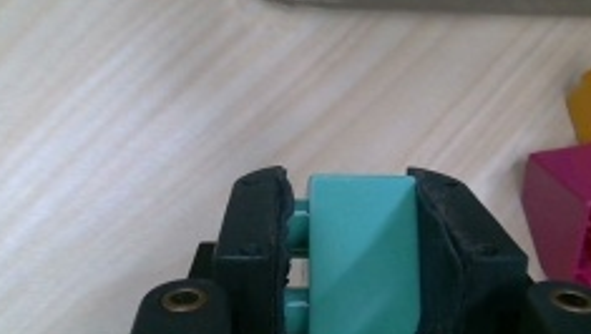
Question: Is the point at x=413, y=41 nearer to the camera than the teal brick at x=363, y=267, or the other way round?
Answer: That's the teal brick at x=363, y=267.

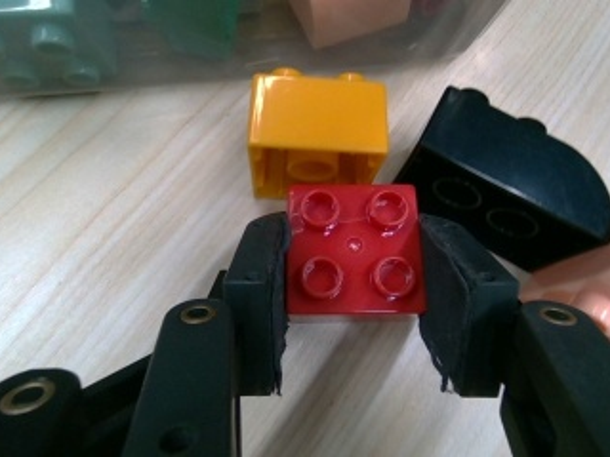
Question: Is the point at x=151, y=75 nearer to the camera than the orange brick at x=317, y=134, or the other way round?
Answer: That's the orange brick at x=317, y=134.

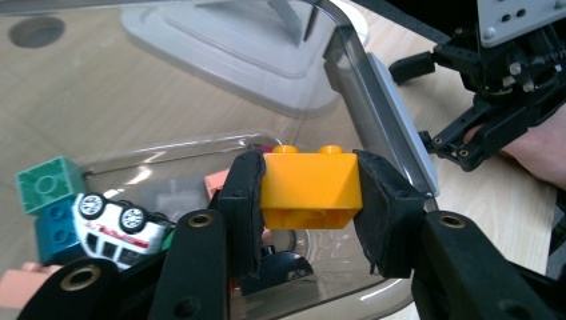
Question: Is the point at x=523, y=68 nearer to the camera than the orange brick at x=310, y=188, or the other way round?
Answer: That's the orange brick at x=310, y=188.

